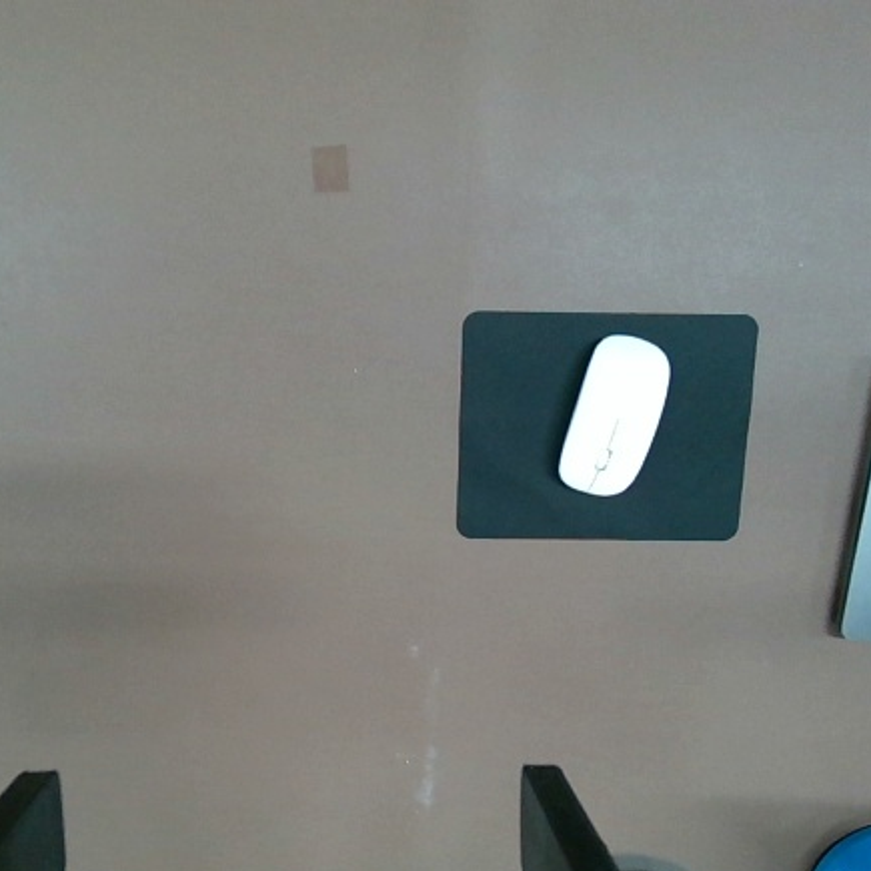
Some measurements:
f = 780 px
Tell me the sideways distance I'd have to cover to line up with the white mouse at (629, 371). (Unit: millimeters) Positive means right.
204
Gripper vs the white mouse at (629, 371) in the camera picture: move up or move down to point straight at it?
up
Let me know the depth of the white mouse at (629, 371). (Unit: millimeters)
528
